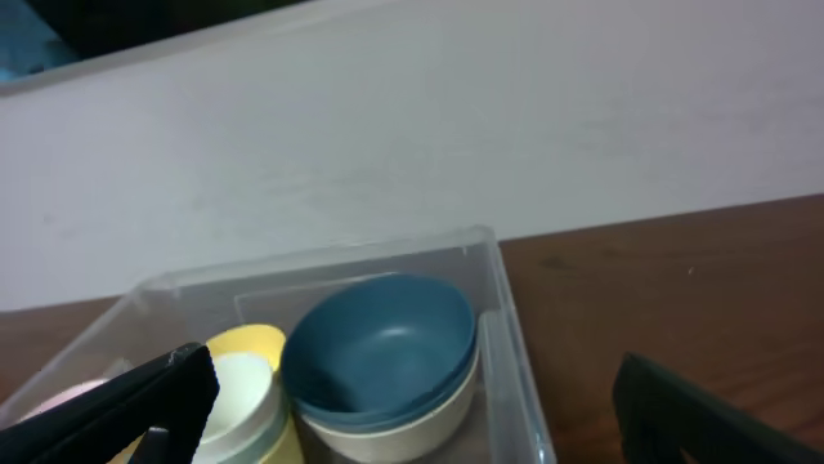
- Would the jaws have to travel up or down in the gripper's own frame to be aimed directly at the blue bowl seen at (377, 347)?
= down
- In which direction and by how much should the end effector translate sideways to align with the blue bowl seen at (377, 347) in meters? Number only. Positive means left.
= +0.032
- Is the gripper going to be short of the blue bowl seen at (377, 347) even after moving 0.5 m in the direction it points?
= No
